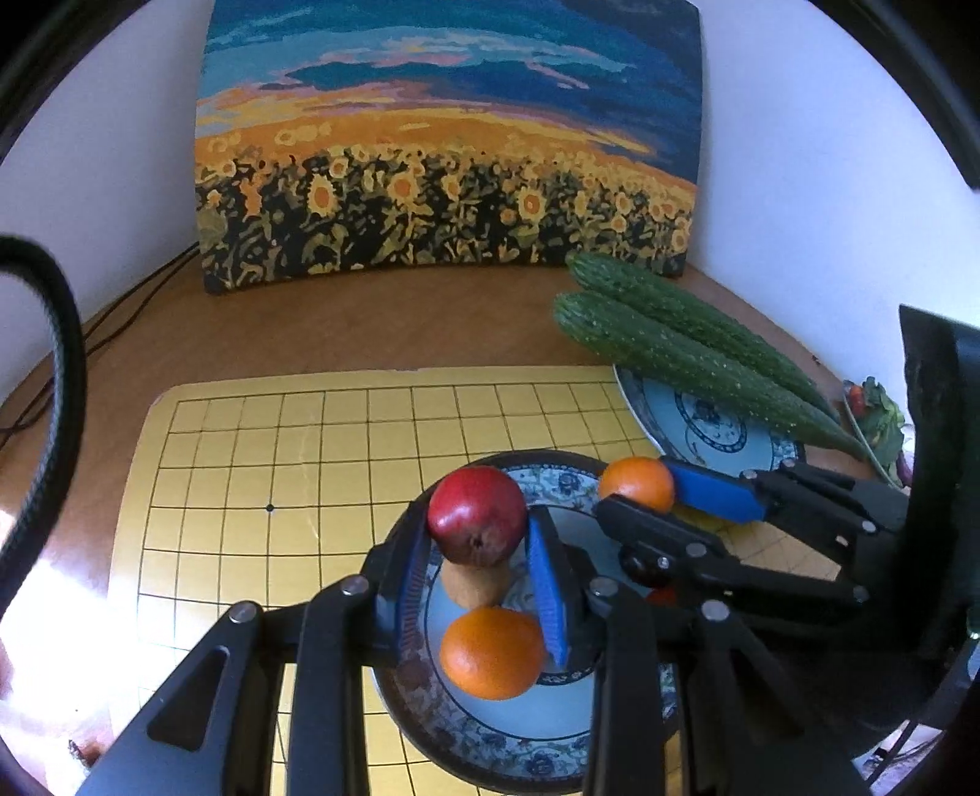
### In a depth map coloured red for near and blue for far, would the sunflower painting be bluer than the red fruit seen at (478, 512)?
Yes.

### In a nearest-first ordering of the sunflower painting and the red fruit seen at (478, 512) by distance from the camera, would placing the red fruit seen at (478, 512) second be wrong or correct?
Wrong.

